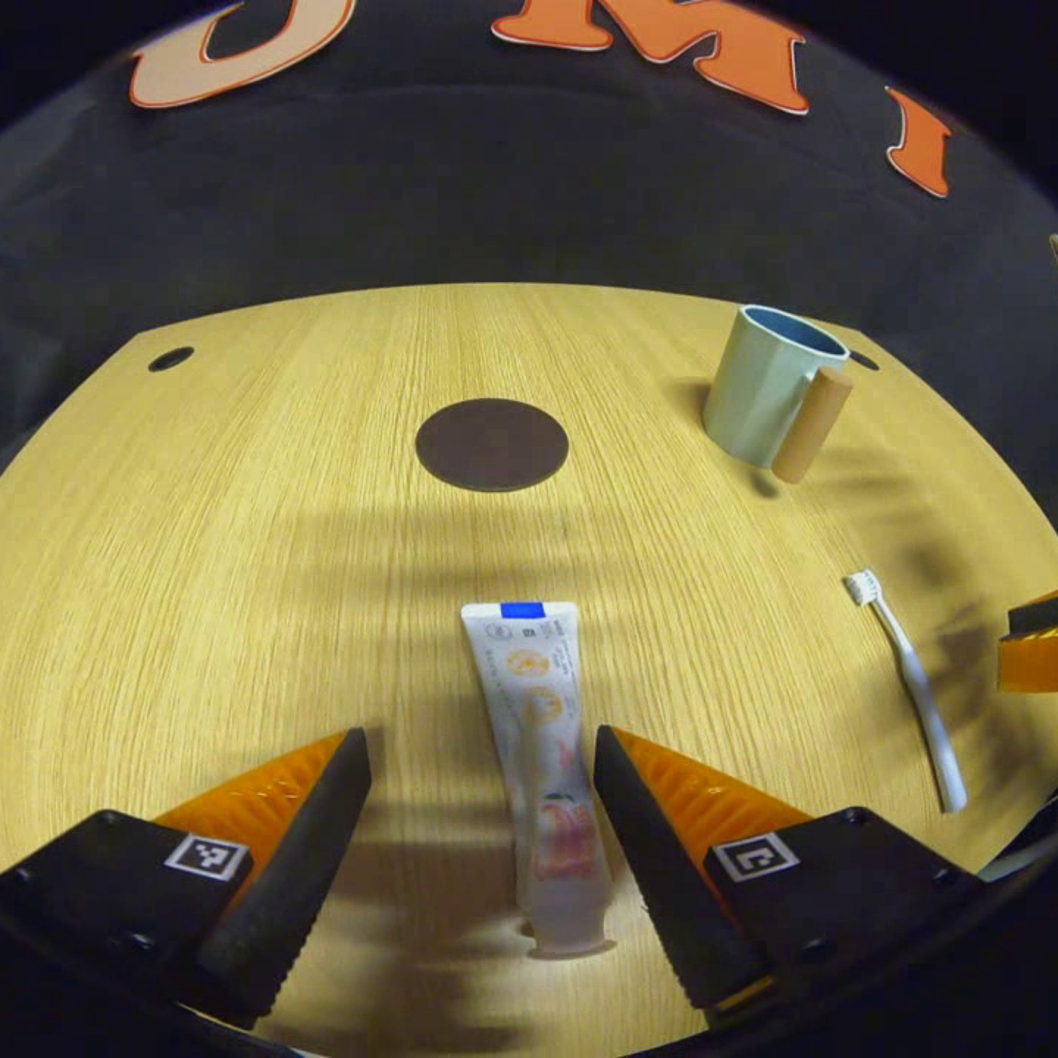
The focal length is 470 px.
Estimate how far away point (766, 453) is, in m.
0.262
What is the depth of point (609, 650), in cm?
19.0
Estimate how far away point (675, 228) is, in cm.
40.0
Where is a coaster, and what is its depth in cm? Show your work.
Location: (492, 444)
Edge pixels: (415, 445), (567, 445)
Size in the image = 567 - 415 = 152 px
Actual size ≈ 9.1 cm
Distance from the camera = focal length × actual size / size in the image = 470 × 9.1 / 152 = 28.1 cm
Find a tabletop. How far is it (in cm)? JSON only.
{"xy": [162, 588], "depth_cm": 20.6}
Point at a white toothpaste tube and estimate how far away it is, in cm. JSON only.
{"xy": [540, 764], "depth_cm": 14.9}
